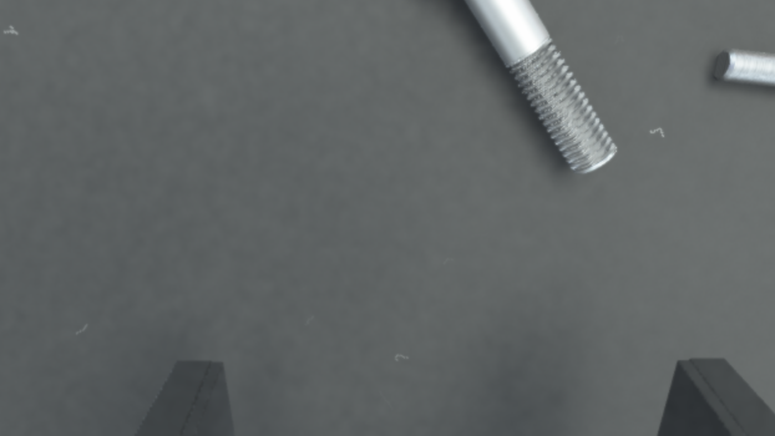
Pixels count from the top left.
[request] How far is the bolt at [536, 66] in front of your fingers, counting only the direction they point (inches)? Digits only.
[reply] 1.7
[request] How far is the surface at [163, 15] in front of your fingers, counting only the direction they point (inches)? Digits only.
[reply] 1.8
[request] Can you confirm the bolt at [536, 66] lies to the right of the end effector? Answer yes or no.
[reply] yes
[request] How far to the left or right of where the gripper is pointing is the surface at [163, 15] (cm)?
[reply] left 5.3
